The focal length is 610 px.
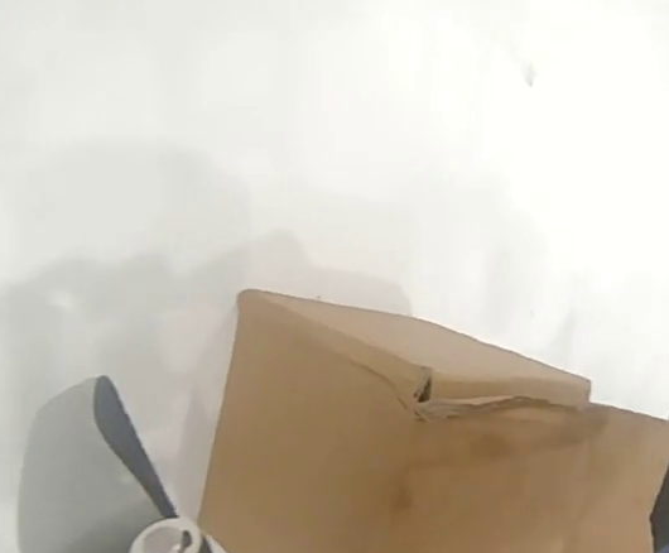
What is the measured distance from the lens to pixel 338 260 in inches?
8.65

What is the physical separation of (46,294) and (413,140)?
0.132 meters

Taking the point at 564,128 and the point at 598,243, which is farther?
the point at 598,243

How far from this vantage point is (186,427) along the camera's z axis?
19.1 cm

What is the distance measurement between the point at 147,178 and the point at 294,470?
86 mm

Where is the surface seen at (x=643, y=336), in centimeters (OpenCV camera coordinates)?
(21.1, 3.7, 39.0)

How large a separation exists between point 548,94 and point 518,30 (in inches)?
1.28

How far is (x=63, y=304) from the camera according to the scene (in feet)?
0.549

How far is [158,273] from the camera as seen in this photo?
0.181m

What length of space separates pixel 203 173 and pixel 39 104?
0.042 metres

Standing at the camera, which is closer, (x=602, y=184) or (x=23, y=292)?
(x=23, y=292)

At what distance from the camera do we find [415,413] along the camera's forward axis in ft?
0.434

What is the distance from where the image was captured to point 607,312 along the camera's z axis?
351 millimetres

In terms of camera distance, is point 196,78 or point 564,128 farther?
point 564,128

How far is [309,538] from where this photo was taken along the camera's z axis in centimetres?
14.9

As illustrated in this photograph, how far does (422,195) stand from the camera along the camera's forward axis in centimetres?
24.0

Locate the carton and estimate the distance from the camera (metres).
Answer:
(420, 505), 0.134 metres

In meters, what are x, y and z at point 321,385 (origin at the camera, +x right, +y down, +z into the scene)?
(-0.004, 0.027, 0.154)
